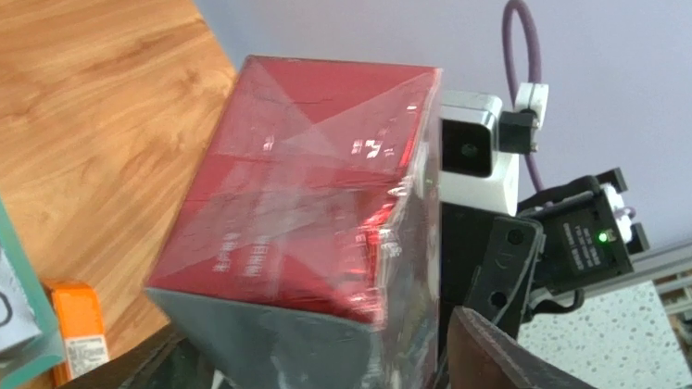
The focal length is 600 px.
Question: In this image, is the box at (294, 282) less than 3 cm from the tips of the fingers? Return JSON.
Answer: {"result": false}

